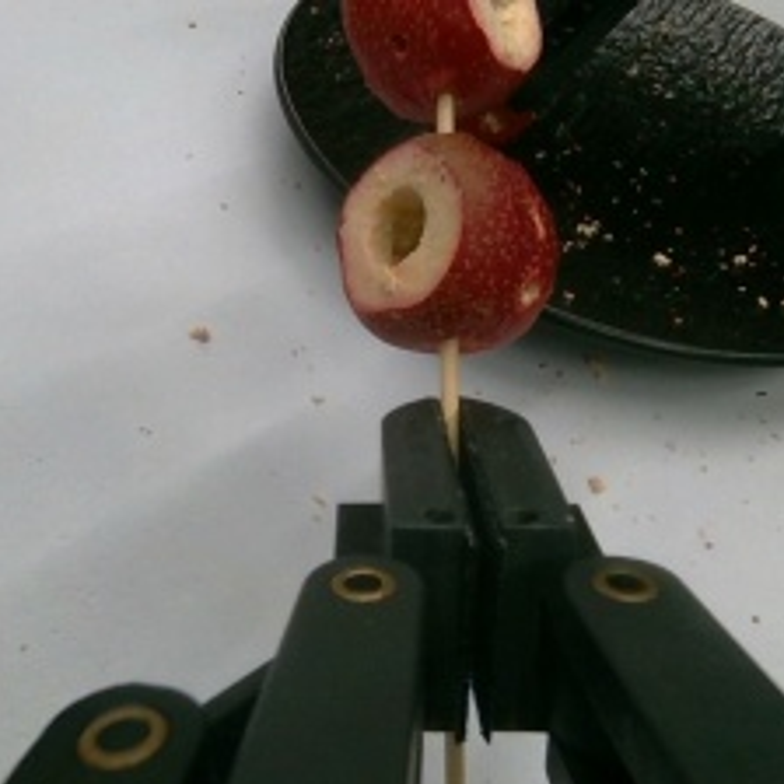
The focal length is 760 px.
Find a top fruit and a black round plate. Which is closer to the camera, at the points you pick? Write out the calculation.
Top fruit: at (435, 47), depth ≈ 9.8 cm
Black round plate: at (750, 194), depth ≈ 23.5 cm
Depths: 9.8 < 23.5
Answer: top fruit
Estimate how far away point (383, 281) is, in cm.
9.3
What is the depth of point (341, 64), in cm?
22.6
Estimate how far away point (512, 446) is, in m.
0.092
